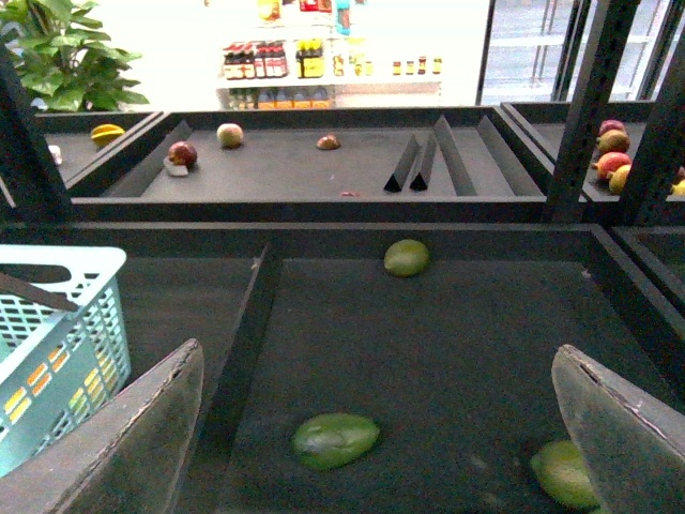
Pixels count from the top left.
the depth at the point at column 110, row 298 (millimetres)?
525 millimetres
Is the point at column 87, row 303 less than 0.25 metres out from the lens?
No
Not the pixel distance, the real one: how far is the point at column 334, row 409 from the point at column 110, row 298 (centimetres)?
31.6 centimetres
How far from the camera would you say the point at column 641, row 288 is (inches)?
25.8 inches
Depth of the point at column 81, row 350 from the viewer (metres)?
0.481 metres
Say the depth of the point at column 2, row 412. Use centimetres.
36.9 centimetres
